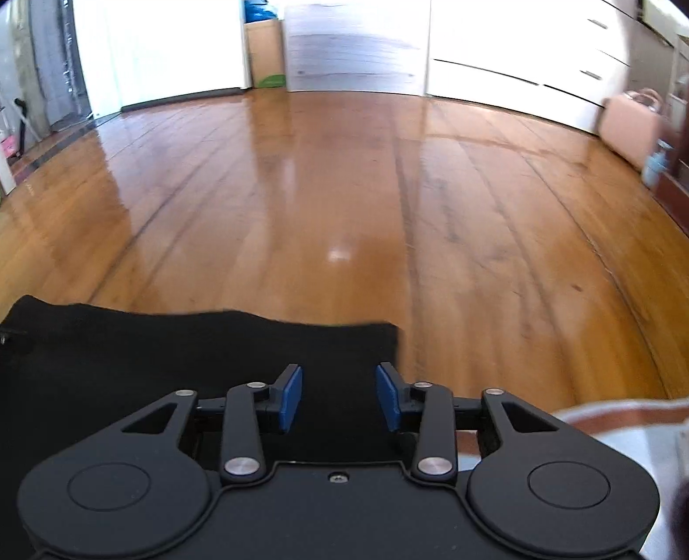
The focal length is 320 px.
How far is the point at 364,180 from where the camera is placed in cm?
46.4

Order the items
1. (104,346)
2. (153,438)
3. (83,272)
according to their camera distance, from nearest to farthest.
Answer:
(153,438), (104,346), (83,272)

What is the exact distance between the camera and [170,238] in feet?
1.168

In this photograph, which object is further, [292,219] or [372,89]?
[372,89]

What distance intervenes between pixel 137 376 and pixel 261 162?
41.6cm

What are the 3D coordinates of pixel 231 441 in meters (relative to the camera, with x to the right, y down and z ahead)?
(-0.025, 0.035, 0.063)

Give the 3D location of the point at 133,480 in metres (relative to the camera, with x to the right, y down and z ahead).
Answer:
(-0.039, 0.037, 0.043)

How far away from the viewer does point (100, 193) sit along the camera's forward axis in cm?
48.5

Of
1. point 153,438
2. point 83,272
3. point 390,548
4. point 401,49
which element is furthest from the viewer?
point 401,49

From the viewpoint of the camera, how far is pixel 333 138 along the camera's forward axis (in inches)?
23.81

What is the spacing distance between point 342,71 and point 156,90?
799mm

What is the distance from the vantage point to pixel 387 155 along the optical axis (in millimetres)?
540

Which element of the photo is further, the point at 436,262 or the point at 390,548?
the point at 436,262

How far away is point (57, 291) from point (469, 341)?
1.496 feet

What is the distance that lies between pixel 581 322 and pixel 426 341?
172 mm

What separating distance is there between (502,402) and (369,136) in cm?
62.7

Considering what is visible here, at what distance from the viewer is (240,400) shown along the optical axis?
3.30 inches

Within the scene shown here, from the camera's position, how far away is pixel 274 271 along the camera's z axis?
12.32 inches

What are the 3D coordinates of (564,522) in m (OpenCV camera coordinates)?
(0.037, 0.039, 0.033)

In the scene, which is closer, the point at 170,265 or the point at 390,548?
the point at 390,548

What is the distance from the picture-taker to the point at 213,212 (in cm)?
39.6

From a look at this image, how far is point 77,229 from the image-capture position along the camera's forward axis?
39.1cm

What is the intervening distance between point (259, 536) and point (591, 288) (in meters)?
0.398
